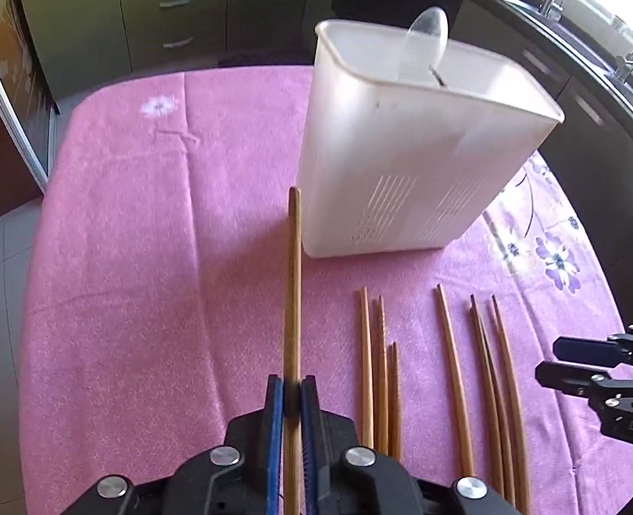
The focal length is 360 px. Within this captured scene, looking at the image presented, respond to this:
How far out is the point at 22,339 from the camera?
0.193 meters

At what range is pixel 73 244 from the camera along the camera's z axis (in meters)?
0.240

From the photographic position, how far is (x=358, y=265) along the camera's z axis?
273mm

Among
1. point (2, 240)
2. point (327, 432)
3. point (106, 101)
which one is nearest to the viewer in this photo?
point (327, 432)

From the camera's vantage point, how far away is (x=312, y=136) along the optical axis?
196 millimetres

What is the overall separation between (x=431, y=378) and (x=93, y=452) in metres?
0.237

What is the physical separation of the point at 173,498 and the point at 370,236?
0.215m

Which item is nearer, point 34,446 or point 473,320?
point 34,446

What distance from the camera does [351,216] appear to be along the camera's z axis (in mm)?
222

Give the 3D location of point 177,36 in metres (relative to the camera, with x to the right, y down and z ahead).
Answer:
(-0.615, -1.053, 1.352)

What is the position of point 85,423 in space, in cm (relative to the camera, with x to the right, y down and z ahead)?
(-14.9, 10.4, 17.7)

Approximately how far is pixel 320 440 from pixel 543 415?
0.262m

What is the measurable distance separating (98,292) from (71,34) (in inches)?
60.57

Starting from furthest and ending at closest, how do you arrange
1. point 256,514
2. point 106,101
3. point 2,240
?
point 2,240 > point 106,101 > point 256,514

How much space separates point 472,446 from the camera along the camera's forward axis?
0.695 feet

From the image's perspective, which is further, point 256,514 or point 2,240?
point 2,240

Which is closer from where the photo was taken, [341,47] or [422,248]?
[341,47]

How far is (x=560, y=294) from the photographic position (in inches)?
11.96

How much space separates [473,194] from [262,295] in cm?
16.2

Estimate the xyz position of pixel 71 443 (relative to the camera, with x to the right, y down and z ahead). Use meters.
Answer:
(-0.158, 0.116, 0.168)

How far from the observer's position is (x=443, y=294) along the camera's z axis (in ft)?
0.888

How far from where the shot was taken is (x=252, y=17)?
145.0 cm

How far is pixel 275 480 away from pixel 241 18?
1852 mm
